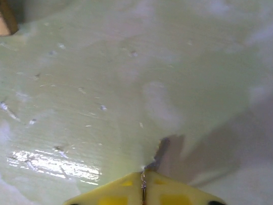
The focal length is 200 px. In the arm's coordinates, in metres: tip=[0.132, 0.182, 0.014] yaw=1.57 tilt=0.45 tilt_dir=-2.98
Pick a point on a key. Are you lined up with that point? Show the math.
Key: pixel (157, 156)
Where the gripper would land: (144, 176)
Gap right in the image ≈ 0.007 m
Gap up in the image ≈ 0.010 m
Image right, in the arm's axes = (cos(yaw), sin(yaw)) = (cos(1.57), sin(1.57)) = (0.001, 1.000)
Image up, in the arm's axes = (-sin(yaw), cos(yaw)) = (-1.000, 0.001)
Move = gap right × image right + gap up × image up = 0.007 × (0.001, 1.000) + 0.010 × (-1.000, 0.001) = (-0.010, 0.007) m
Target = tip + move = (0.132, 0.182) + (-0.010, 0.007) = (0.122, 0.189) m
Distance to move = √((-0.010)² + 0.007²) = 0.012 m
Lined up (within 0.02 m)? 0.012 < 0.02, so yes
